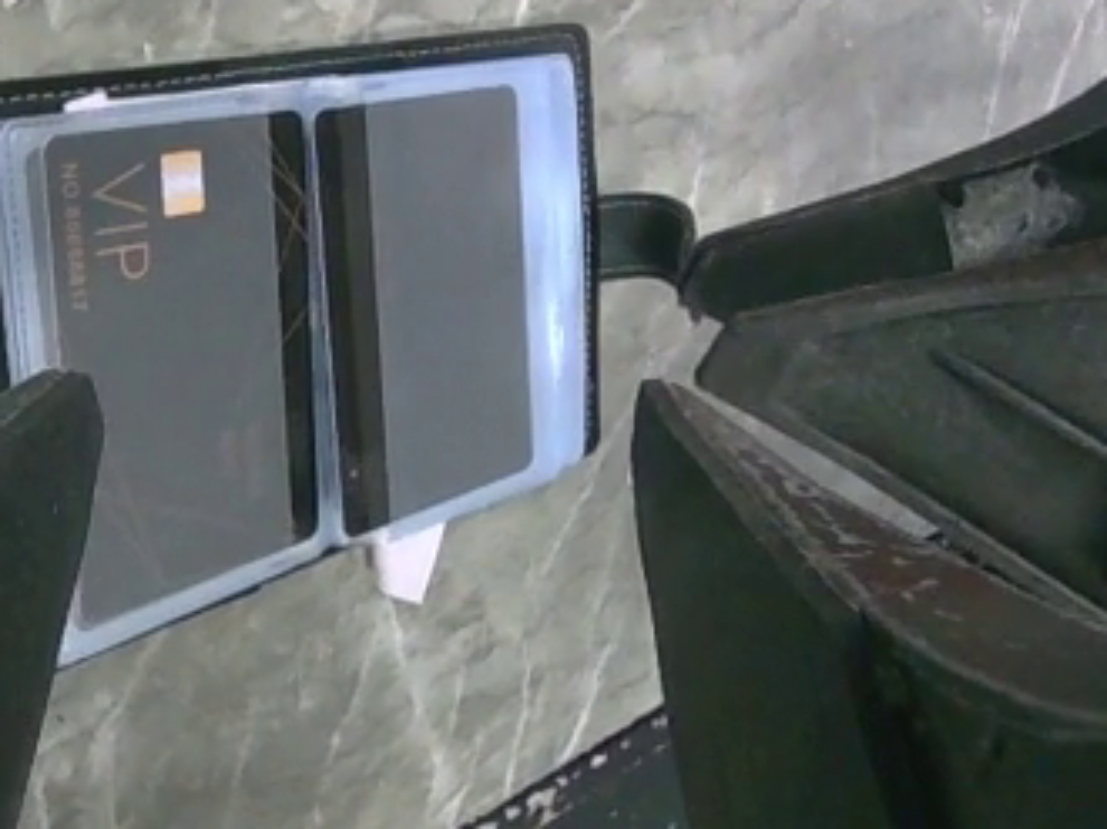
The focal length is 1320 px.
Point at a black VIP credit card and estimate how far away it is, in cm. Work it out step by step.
Location: (172, 270)
Edge pixels: (166, 126), (199, 581)
Size in the image = sqrt((199 - 166)^2 + (581 - 126)^2) = 456 px
True size ≈ 8.4 cm
Distance = focal length * true size / size in the image = 1320 * 8.4 / 456 = 24.3 cm
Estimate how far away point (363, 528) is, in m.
0.266
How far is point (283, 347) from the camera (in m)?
0.249
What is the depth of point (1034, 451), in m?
0.207
